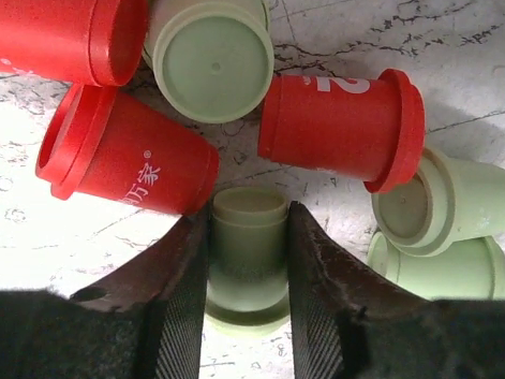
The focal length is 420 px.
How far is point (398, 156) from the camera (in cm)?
11.3
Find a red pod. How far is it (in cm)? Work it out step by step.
Position in the image: (358, 129)
Endpoints: (261, 130), (424, 130)
Span in the image = 424 - 261 = 163 px
True span: about 4.3 cm
Distance from the camera = focal length * true span / span in the image = 420 * 4.3 / 163 = 11.1 cm
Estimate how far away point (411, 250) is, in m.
0.14
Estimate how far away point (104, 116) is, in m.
0.10
